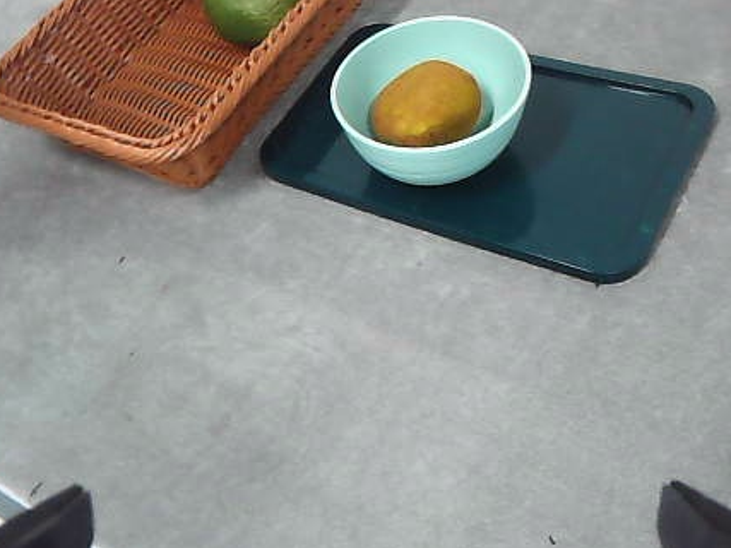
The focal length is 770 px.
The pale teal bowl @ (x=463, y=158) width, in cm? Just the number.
11.7
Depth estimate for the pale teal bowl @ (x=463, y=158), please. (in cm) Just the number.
44.5
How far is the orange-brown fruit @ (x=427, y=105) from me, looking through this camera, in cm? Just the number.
46.3
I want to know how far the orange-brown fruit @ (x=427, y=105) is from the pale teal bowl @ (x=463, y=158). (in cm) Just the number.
4.5
